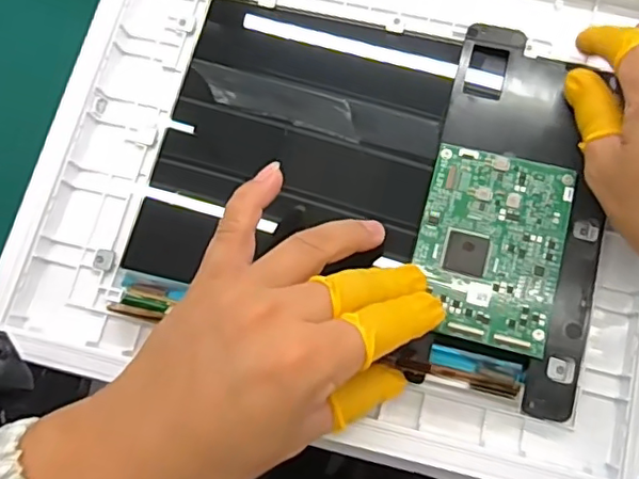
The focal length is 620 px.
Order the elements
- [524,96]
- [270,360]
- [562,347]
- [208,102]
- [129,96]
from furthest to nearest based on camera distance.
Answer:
[208,102], [129,96], [524,96], [562,347], [270,360]

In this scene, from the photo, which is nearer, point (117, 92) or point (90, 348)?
point (90, 348)

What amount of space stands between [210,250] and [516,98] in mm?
177

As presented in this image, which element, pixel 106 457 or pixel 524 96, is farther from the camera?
pixel 524 96

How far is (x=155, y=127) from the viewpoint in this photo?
13.61 inches

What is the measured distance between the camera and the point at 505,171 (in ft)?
1.007

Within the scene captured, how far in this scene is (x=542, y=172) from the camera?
303mm

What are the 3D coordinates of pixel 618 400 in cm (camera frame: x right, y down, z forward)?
(14.3, 7.7, 29.1)

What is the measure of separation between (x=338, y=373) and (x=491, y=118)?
6.37 inches

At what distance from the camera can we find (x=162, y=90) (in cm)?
35.2

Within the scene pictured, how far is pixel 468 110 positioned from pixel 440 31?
0.052 m

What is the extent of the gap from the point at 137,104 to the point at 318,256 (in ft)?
0.507

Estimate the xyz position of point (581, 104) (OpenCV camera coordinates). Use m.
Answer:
(0.129, -0.066, 0.292)

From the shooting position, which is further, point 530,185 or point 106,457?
point 530,185

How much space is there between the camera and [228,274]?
0.268m

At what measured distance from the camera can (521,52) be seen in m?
0.327

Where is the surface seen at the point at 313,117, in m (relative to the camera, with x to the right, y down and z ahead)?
(-0.010, -0.209, 1.055)

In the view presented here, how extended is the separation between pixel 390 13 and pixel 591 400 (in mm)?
230

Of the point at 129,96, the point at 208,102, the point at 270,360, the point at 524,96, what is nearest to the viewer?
the point at 270,360

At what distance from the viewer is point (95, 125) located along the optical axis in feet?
1.149

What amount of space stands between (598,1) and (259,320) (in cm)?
25.6

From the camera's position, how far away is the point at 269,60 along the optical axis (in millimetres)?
918

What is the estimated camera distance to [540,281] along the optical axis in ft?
0.962
